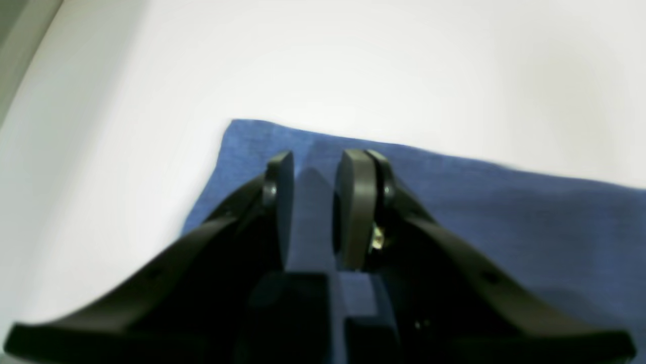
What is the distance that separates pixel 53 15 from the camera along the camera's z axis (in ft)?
0.672

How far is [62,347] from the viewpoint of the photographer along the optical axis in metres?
0.040

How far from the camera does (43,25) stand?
20.0 centimetres
